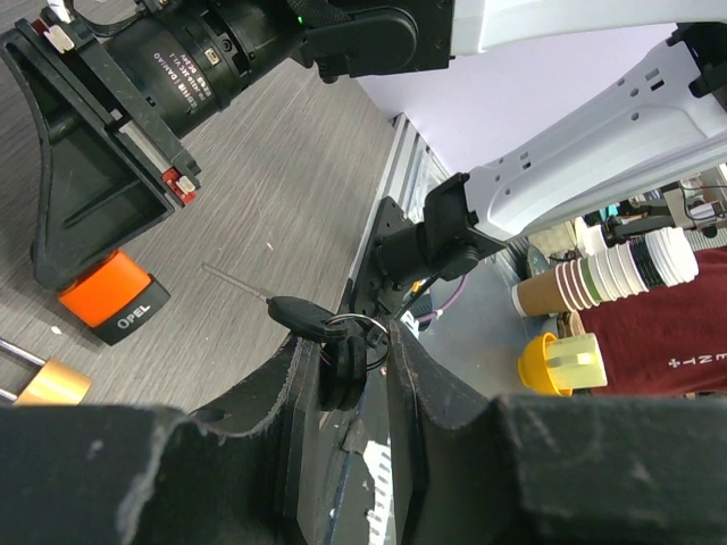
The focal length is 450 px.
1. Which one is more distant from the lens: the spot at pixel (563, 144) or the spot at pixel (322, 397)?
the spot at pixel (563, 144)
2. When you look at this picture and think about how far things are from the camera, which would you say is nearer, the spot at pixel (120, 231) or the spot at pixel (439, 441)?
the spot at pixel (439, 441)
3. So which is further, the spot at pixel (611, 109) or the spot at pixel (638, 220)?
the spot at pixel (638, 220)
4. Tell me how far it is between the spot at pixel (232, 265) and the spot at pixel (611, 109). (in cm)
32.2 centimeters
5. the depth at the spot at pixel (232, 265) (cm)?
36.6 centimeters
